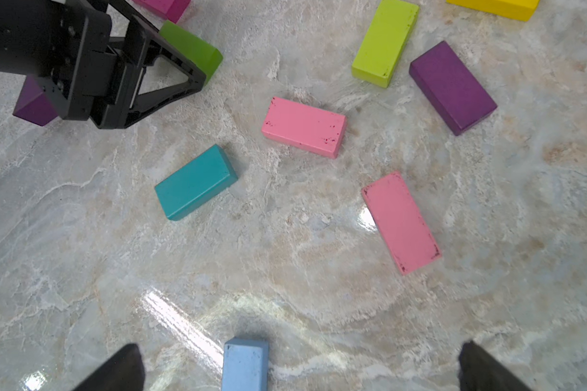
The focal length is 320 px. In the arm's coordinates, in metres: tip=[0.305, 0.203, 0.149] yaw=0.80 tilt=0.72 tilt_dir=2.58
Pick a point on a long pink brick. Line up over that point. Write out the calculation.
Long pink brick: at (407, 237)
Spot straight below the gripper: (342, 303)
Error right in the image: about 0.045 m
Error up in the image: about 0.041 m
Image right, in the arm's axes = (cos(yaw), sin(yaw)) = (cos(0.80), sin(0.80)) = (0.697, 0.717)
Image up, in the arm's axes = (-sin(yaw), cos(yaw)) = (-0.717, 0.697)
Move = error right * image right + error up * image up = 0.045 * (0.697, 0.717) + 0.041 * (-0.717, 0.697) = (0.002, 0.061) m
New position = tip + move = (0.305, 0.203) + (0.002, 0.061) = (0.307, 0.264) m
Length of the move = sqrt(0.002^2 + 0.061^2) = 0.061 m
Already lined up (within 0.02 m)? 0.061 >= 0.02, so no
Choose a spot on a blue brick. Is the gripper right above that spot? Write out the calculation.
Blue brick: at (206, 175)
Spot straight below the gripper: (342, 303)
Error right in the image: about -0.103 m
Error up in the image: about 0.086 m
Image right, in the arm's axes = (cos(yaw), sin(yaw)) = (cos(0.80), sin(0.80)) = (0.697, 0.717)
Image up, in the arm's axes = (-sin(yaw), cos(yaw)) = (-0.717, 0.697)
Move = error right * image right + error up * image up = -0.103 * (0.697, 0.717) + 0.086 * (-0.717, 0.697) = (-0.133, -0.014) m
New position = tip + move = (0.305, 0.203) + (-0.133, -0.014) = (0.172, 0.189) m
Length of the move = sqrt((-0.133)^2 + (-0.014)^2) = 0.134 m
Lined up (within 0.02 m)? 0.134 >= 0.02, so no
